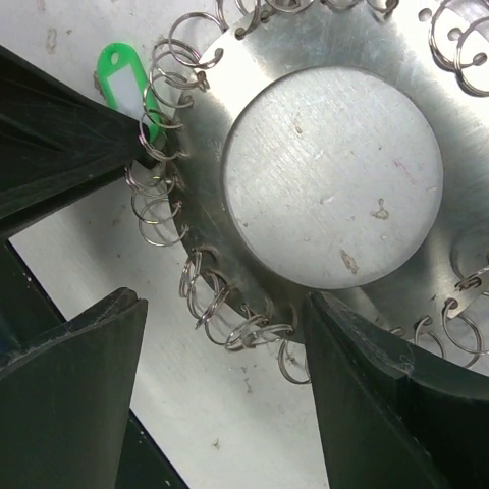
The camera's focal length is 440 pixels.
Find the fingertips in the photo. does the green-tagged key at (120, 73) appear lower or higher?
higher
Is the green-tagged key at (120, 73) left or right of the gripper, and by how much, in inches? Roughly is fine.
2 left
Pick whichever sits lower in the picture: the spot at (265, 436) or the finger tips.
the spot at (265, 436)
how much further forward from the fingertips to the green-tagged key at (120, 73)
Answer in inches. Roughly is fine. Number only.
4
